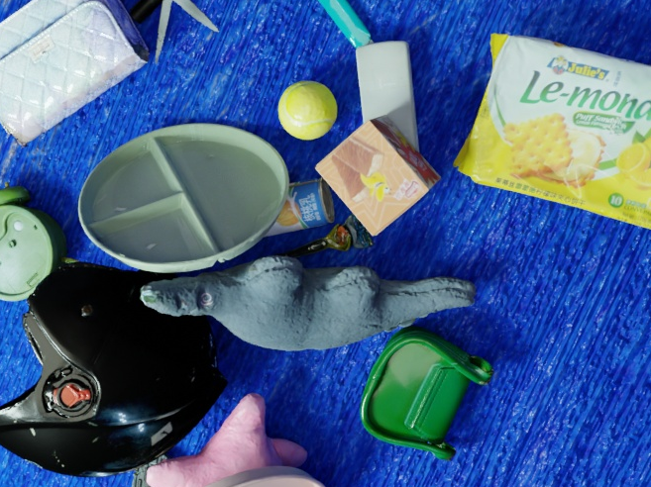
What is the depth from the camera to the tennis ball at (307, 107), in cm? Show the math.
Edge pixels: (277, 109), (337, 109)
Physical span across the line of sight ≈ 6.7 cm
Apparent span = 337 - 277 = 60 px
Focal length ≈ 910 px
Depth = focal length × physical span / apparent span = 910 × 6.7 / 60 = 101.6 cm
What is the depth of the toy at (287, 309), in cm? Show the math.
Edge pixels: (139, 297), (476, 297)
Physical span across the line of sight ≈ 36.1 cm
Apparent span = 476 - 139 = 337 px
Depth = focal length × physical span / apparent span = 910 × 36.1 / 337 = 97.5 cm
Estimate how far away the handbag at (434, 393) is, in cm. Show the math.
Edge pixels: (441, 337), (389, 444)
Physical span across the line of sight ≈ 13.0 cm
Apparent span = √((441 - 389)² + (444 - 337)²) = 119 px
Depth = focal length × physical span / apparent span = 910 × 13.0 / 119 = 99.4 cm
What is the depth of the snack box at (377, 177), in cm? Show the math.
Edge pixels: (348, 136), (409, 208)
Physical span across the line of sight ≈ 9.9 cm
Apparent span = √((409 - 348)² + (208 - 136)²) = 94 px
Depth = focal length × physical span / apparent span = 910 × 9.9 / 94 = 95.8 cm
